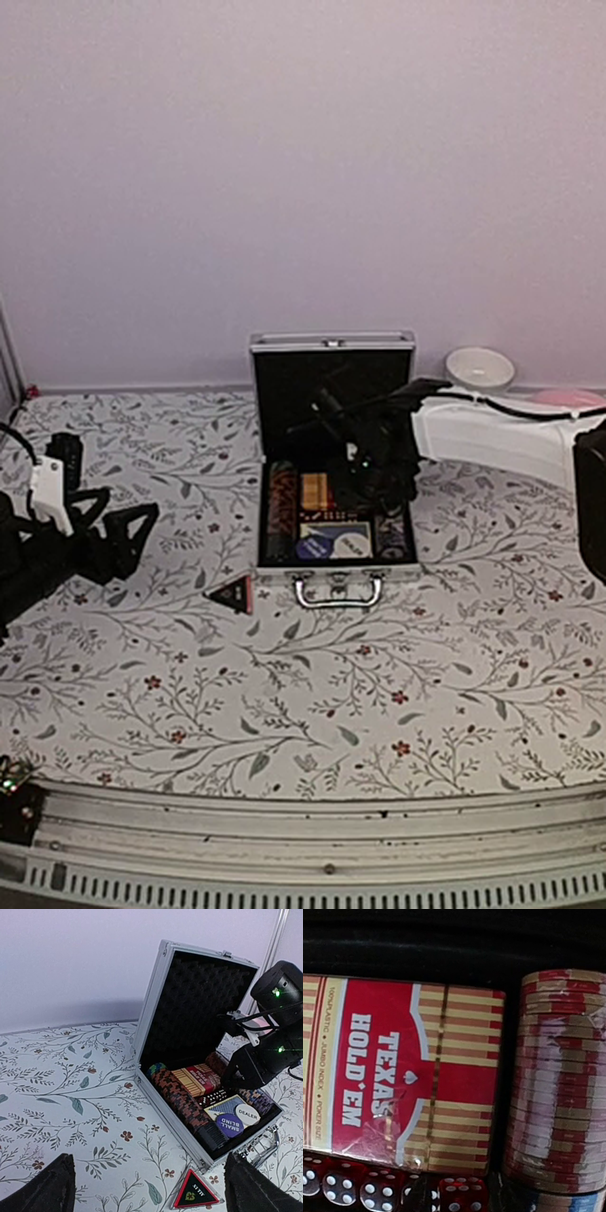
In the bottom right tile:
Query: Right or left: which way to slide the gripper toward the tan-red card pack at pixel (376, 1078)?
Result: left
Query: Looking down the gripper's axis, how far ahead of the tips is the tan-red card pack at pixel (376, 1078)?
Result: approx. 2.2 cm
